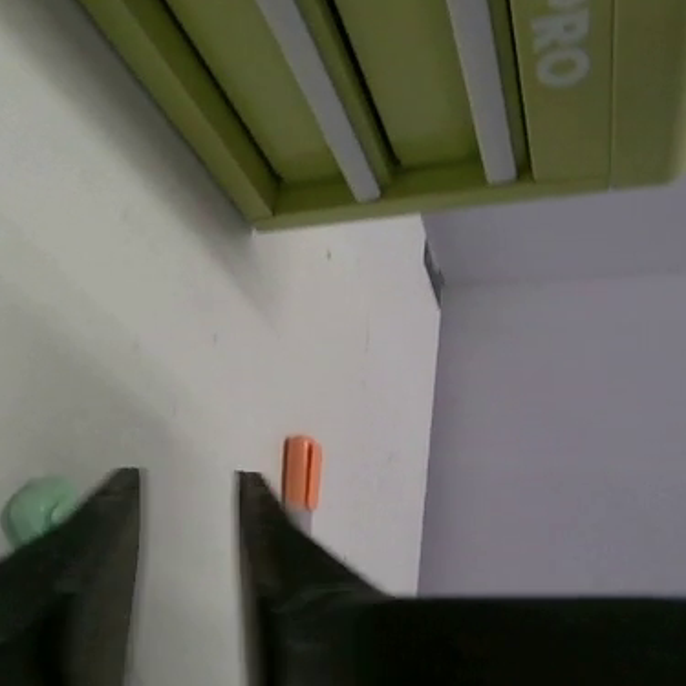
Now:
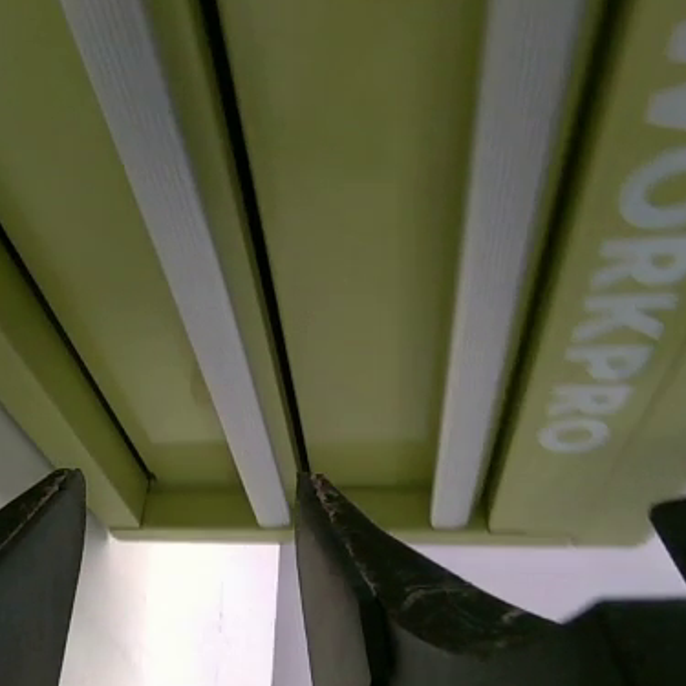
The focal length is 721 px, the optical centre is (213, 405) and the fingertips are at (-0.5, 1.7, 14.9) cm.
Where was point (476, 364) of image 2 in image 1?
[469, 21]
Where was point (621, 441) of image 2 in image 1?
[605, 67]
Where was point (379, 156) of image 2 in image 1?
out of view
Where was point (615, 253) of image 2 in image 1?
out of view
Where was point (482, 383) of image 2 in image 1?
[481, 37]
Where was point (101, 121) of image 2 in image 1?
out of view
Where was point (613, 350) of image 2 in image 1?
out of view
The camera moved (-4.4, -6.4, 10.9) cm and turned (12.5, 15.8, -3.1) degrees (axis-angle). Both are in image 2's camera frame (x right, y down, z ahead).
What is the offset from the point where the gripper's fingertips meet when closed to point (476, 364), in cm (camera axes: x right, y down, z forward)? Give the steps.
Same point in image 1: (469, 21)
Lens distortion: small
With the camera's turn undone = (469, 21) rotated by (-12.5, -15.8, 3.1) degrees = (262, 227)
Disparity in x = 262 - 476 = -214 px
Pixels from centre = 262 - 213 = 49 px
Depth = (focal length * move right - pixels from centre * move ahead) / disparity = (721 * (-4.4) - 49 * 10.9) / (-214) = (-3172.4 - 534.1) / (-214) = -3706.5 / (-214) = 17.3 cm
Right of the camera = (x - centre x) * depth / focal length = (476 - 213) * 17.3 / 721 = 6.3 cm
Down from the camera = (y - centre y) * depth / focal length = (364 - 405) * 17.3 / 721 = -1.0 cm
Offset = (right, down, depth) - fingertips = (6.3, -1.0, 17.3) - (-0.5, 1.7, 14.9) = (6.8, -2.7, 2.4) cm
Between the fingers? no
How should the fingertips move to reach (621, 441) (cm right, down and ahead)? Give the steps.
Same point in image 1: (605, 67)
Lens distortion: small
With the camera's turn undone = (605, 67) rotated by (-12.5, -15.8, 3.1) degrees = (370, 280)
Disparity in x = 370 - 621 = -251 px
Pixels from centre = 370 - 213 = 157 px
Depth = (focal length * move right - pixels from centre * move ahead) / disparity = (721 * (-4.4) - 157 * 10.9) / (-251) = (-3172.4 - 1711.3) / (-251) = -4883.7 / (-251) = 19.5 cm
Right of the camera = (x - centre x) * depth / focal length = (621 - 213) * 19.5 / 721 = 11.0 cm
Down from the camera = (y - centre y) * depth / focal length = (441 - 405) * 19.5 / 721 = 1.0 cm
Offset = (right, down, depth) - fingertips = (11.0, 1.0, 19.5) - (-0.5, 1.7, 14.9) = (11.5, -0.7, 4.6) cm
Between the fingers? no
